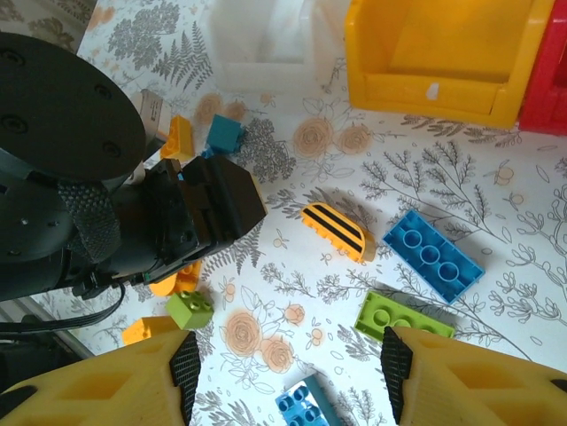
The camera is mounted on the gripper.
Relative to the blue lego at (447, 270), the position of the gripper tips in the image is lower.
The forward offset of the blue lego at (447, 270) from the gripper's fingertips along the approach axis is 0.124 meters.
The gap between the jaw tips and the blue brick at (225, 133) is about 0.294 meters.
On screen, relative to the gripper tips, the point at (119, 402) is lower.
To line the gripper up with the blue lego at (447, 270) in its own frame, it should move 0.109 meters right and 0.062 meters down.
